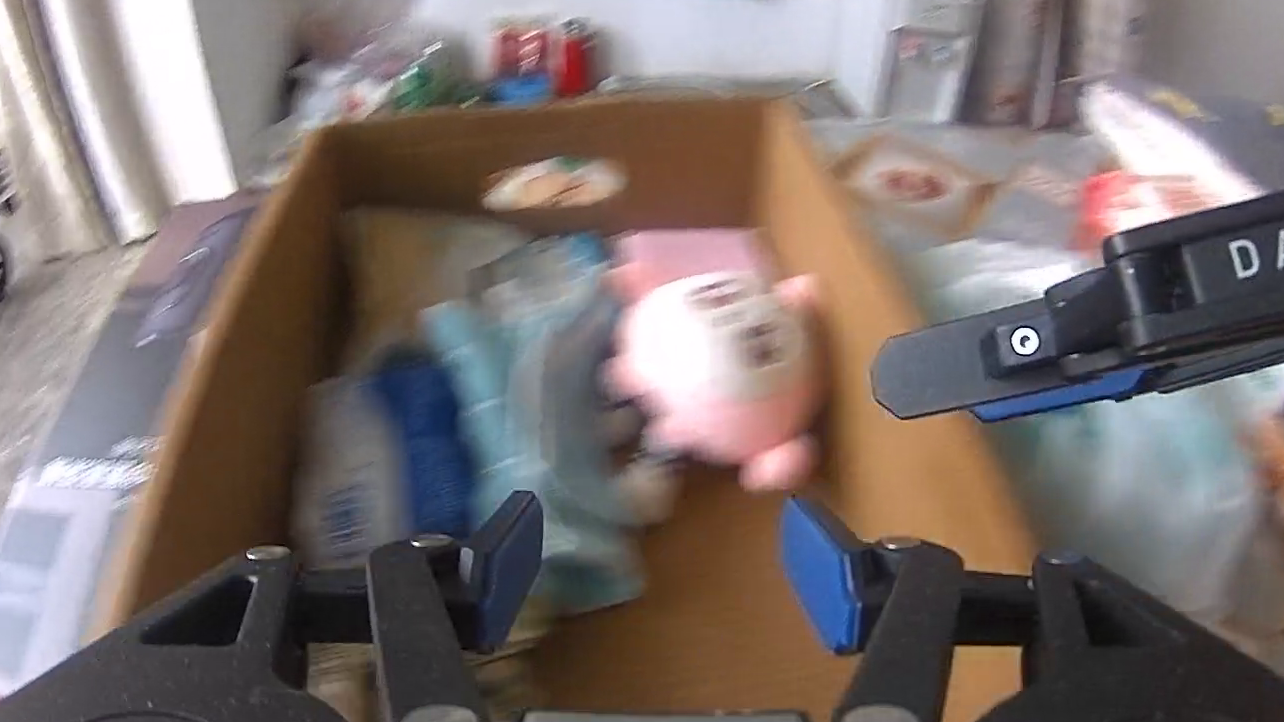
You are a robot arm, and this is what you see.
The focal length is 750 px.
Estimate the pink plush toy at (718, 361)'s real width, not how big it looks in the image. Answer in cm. 10.1 cm
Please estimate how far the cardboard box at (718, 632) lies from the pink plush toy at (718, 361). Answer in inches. 4.7 in
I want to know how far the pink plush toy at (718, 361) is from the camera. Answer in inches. 13.1 in
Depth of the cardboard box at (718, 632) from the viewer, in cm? 29.7 cm
